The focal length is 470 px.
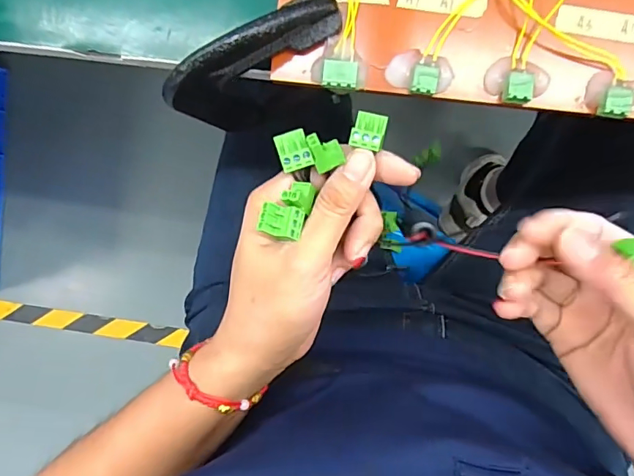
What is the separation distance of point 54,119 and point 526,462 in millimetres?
1033

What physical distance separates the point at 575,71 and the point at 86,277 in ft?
3.660

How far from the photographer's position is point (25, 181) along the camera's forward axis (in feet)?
3.323

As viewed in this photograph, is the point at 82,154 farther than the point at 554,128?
Yes

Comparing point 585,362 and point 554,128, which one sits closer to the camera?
point 585,362

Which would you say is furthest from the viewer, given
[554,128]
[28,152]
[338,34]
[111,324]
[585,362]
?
[111,324]

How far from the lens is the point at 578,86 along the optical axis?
0.231 m

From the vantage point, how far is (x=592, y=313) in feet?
0.841

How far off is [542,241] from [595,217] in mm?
38

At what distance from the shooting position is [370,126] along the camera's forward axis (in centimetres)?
23.5

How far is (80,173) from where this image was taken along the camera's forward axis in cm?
101.1

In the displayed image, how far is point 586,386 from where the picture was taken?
0.258 meters

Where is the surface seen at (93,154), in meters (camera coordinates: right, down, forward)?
(-0.477, -0.178, 1.003)

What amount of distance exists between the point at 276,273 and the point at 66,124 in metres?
0.917

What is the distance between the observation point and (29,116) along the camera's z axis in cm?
96.2

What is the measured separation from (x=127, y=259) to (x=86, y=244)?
0.096 m

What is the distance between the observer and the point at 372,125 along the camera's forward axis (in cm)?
23.5

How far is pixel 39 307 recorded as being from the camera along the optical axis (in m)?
1.109

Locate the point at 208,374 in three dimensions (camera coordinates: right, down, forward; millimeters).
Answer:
(-59, 74, 260)

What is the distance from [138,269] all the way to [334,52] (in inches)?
38.97

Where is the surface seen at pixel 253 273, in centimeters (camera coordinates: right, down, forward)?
(-3.2, 1.8, 24.0)

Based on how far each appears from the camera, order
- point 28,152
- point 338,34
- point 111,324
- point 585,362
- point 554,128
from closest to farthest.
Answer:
point 338,34 → point 585,362 → point 554,128 → point 28,152 → point 111,324

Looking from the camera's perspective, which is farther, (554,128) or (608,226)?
(554,128)
